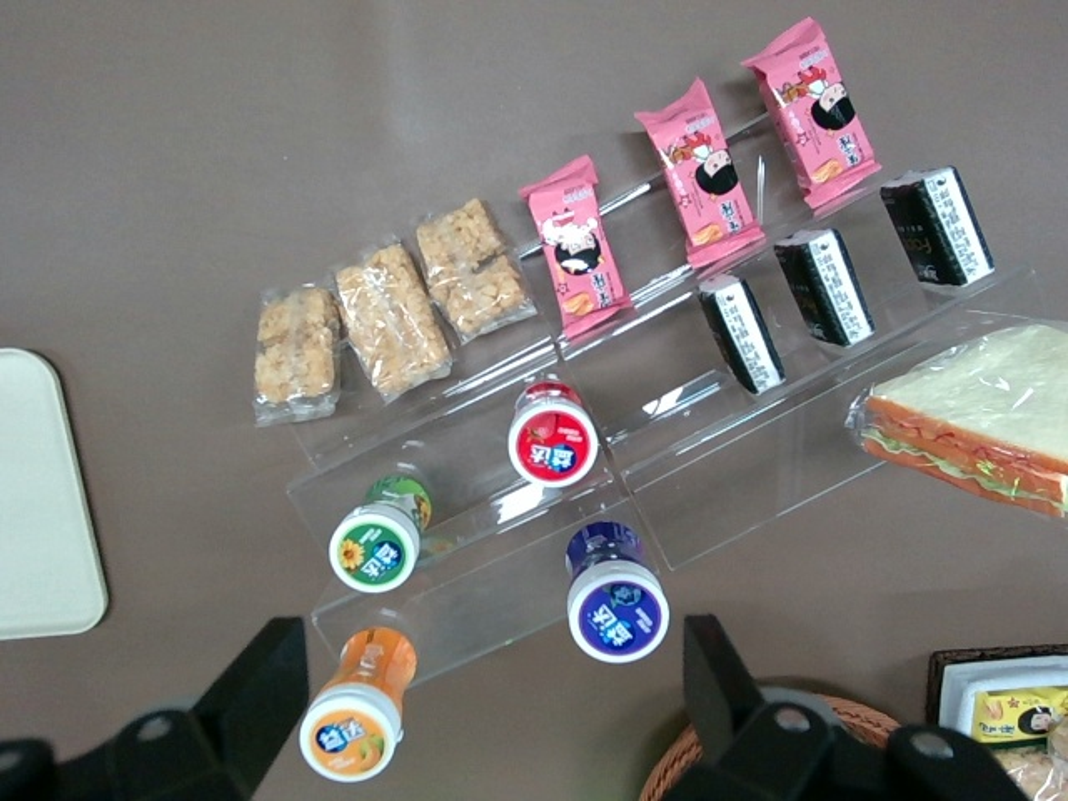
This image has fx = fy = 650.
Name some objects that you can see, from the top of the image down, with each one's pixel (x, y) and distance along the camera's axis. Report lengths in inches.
1. pink snack package: [805, 95]; 17.9 in
2. pink snack package: [688, 137]; 18.2 in
3. pink snack package: [564, 206]; 18.4 in
4. wrapped sandwich: [987, 418]; 13.4 in
5. white plastic tray: [50, 573]; 23.2 in
6. yellow snack package: [1020, 715]; 23.1 in
7. orange bottle: [351, 730]; 14.2 in

